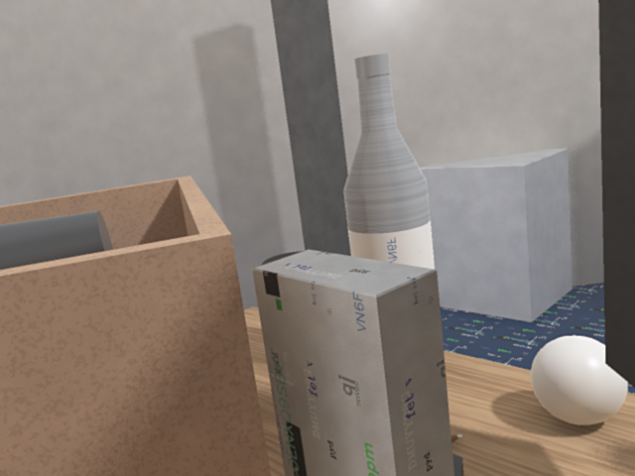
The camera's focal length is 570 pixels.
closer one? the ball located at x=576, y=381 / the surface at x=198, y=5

the ball located at x=576, y=381

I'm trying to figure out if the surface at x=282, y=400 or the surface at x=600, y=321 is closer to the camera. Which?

the surface at x=282, y=400

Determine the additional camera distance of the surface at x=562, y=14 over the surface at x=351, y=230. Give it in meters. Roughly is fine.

approx. 1.9 m

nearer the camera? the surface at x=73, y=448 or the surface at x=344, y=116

the surface at x=73, y=448

